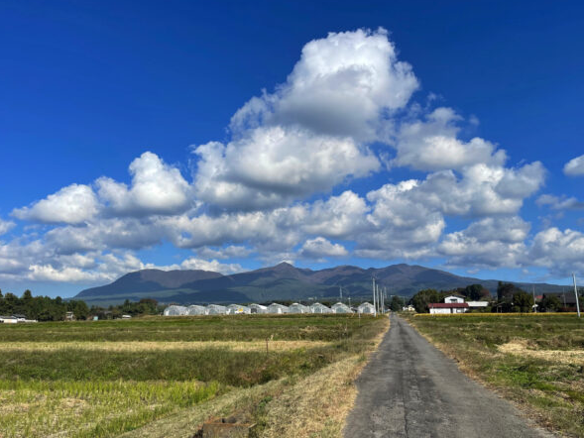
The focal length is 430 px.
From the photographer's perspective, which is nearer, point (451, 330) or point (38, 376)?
point (38, 376)

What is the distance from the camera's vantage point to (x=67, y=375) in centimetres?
2879

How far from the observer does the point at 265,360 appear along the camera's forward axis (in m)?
29.8

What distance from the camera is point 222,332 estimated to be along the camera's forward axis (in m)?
62.6

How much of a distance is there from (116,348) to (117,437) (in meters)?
32.5

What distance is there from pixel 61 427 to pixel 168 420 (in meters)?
3.86

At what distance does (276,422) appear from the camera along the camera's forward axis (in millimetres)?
12057

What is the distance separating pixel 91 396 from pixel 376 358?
17.4 m

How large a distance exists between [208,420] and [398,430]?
5462 millimetres

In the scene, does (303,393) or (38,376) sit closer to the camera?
(303,393)

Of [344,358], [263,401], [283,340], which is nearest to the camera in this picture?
[263,401]

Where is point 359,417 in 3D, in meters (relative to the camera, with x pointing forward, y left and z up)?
(13.01, -2.01, -5.94)

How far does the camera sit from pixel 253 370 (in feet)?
87.7

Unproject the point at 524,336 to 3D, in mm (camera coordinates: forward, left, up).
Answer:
(50471, -26808, -13635)

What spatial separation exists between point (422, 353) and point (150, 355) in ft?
68.6

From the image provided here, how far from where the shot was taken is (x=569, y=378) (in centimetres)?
2069

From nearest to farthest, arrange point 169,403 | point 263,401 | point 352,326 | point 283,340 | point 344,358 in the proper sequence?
point 263,401, point 169,403, point 344,358, point 283,340, point 352,326

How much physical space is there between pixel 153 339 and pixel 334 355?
33543 millimetres

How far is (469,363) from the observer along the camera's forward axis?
2478 cm

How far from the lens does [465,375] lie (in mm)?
21296

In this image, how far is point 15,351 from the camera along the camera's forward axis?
39.6 metres

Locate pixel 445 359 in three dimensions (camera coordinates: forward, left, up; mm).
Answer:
(28040, -9874, -9048)
